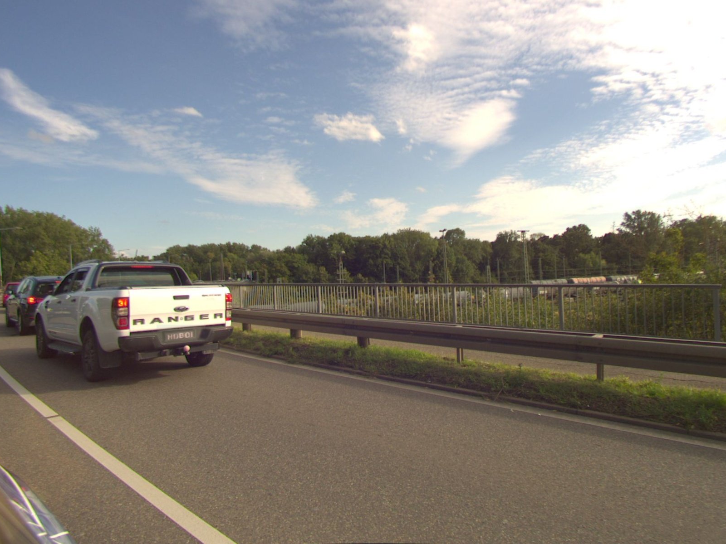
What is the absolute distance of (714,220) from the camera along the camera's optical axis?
481 inches

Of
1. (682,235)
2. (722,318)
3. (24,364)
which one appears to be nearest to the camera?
(722,318)

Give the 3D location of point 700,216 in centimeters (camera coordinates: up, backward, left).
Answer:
(140, -1150, -883)

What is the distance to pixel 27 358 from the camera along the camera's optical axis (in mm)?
8938

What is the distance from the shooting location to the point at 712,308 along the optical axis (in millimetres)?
7267

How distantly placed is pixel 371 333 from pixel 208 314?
2.58 meters

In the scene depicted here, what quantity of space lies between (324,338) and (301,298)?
4.55m

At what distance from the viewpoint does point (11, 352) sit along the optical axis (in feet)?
32.4

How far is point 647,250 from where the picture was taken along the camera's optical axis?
11.5 metres

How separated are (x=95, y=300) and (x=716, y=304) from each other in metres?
9.46

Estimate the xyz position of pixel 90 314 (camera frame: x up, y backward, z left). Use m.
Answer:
(-0.60, -6.67, 3.91)

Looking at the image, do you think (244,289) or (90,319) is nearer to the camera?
(90,319)

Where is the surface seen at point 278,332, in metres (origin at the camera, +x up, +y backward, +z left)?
(-1.25, -9.70, 1.79)

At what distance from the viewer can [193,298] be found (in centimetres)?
685

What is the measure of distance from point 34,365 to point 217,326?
393 cm

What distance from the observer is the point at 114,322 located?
623cm

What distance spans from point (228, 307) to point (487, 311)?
6.42m

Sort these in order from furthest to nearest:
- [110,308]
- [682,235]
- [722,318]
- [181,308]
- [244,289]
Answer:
[244,289] → [682,235] → [722,318] → [181,308] → [110,308]

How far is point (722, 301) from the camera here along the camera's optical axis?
22.9 ft

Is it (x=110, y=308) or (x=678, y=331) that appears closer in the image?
(x=110, y=308)

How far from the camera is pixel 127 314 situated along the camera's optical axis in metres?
6.15

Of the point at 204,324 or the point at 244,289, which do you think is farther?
the point at 244,289

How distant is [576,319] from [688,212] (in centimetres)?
567
